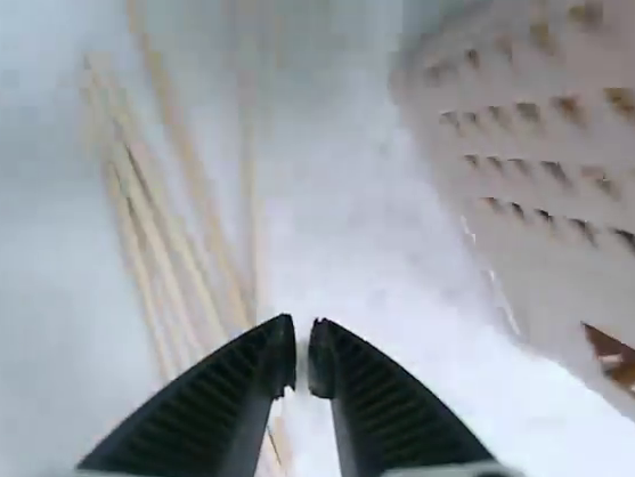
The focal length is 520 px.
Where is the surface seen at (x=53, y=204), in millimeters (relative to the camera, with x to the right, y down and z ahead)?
(-107, -14, 209)

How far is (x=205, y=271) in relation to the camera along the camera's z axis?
0.742ft

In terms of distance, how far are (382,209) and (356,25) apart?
8.0cm

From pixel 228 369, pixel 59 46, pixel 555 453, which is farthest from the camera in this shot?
pixel 555 453

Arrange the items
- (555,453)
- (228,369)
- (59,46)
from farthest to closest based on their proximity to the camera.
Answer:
(555,453)
(59,46)
(228,369)

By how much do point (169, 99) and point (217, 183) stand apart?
3.9cm

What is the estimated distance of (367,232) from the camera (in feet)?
0.786

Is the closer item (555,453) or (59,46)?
(59,46)

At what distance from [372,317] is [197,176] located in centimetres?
10.4

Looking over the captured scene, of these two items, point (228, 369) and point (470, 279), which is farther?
point (470, 279)

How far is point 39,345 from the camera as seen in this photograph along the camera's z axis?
0.218 m

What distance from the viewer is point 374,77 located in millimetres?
229

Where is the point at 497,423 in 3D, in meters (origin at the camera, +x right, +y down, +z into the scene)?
(0.094, 0.097, 0.272)

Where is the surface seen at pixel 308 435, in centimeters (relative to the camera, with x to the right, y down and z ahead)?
(-0.4, 9.4, 24.8)

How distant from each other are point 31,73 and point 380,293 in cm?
17.4

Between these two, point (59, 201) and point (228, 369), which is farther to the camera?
point (59, 201)

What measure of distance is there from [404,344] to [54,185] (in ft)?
0.561

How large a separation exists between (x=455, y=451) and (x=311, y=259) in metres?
0.154

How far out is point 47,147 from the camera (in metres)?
0.205

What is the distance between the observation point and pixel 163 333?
0.741ft

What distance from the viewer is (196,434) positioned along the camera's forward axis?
91mm

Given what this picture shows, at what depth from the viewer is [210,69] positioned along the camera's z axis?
21.5 cm

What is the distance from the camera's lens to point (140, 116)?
8.34 inches
